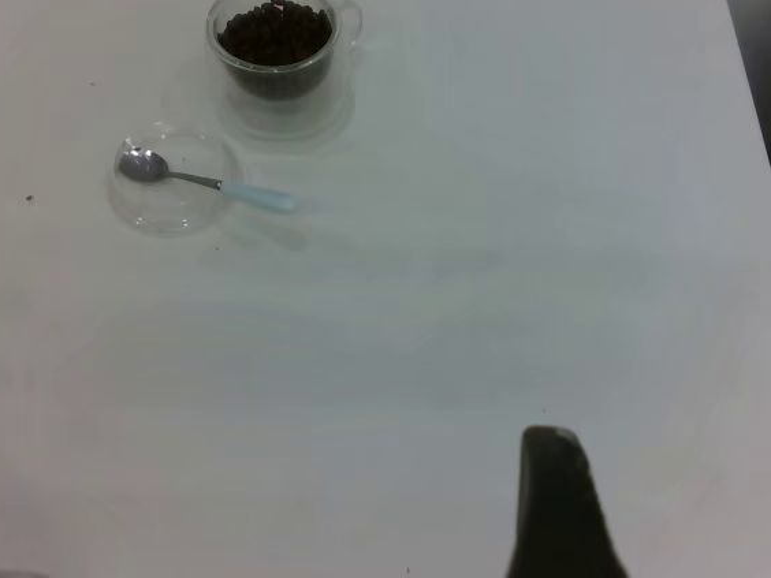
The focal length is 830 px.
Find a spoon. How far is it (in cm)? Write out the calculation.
Pixel: (140, 164)
Edge pixels: (119, 160), (296, 204)
Span in pixels = sqrt((296 - 119)**2 + (204 - 160)**2) = 182 px
Real span ~ 12.5 cm
Distance from the camera = focal length * real span / span in pixels = 830 * 12.5 / 182 = 57.0 cm
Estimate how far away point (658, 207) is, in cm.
56.8
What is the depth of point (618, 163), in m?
0.59
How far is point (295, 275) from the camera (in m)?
0.53
